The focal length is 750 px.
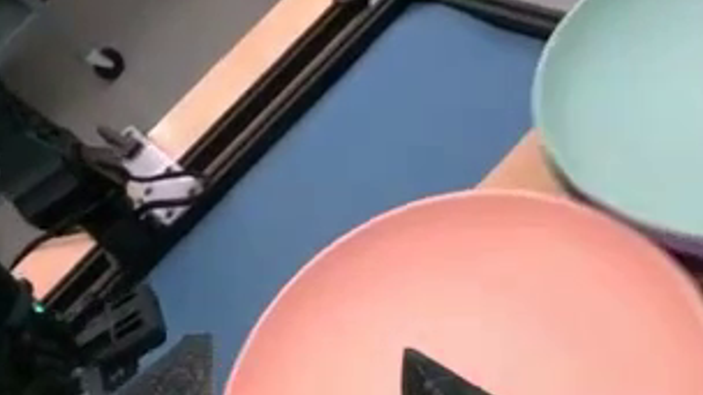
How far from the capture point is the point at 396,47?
0.736 meters

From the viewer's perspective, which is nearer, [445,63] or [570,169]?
[570,169]

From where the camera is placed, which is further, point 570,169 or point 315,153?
point 315,153

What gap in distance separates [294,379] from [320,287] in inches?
1.82

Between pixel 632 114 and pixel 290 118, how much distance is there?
1.392ft

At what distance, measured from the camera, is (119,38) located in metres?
2.950

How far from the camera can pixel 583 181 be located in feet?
1.029

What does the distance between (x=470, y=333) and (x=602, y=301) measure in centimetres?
5.8

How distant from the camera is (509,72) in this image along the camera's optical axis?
0.648 m

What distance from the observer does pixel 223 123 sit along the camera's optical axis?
0.777 metres

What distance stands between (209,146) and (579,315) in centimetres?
50.6

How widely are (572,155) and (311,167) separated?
14.88 inches

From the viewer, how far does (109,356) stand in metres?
0.486

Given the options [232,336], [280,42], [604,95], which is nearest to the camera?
[604,95]

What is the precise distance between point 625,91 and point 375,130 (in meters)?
0.328

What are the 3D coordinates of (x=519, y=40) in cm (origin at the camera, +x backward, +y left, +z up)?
(-66.6, -13.6, 13.1)

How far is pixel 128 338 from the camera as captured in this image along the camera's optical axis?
19.06 inches

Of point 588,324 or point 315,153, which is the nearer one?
point 588,324

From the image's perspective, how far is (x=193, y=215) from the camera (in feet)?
2.326

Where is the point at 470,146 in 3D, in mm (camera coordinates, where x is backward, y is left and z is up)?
(-618, -90, 39)

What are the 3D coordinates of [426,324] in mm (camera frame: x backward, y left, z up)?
(-357, -33, -60)

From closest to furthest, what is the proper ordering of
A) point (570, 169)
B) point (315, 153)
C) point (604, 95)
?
1. point (570, 169)
2. point (604, 95)
3. point (315, 153)

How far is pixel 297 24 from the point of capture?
834mm
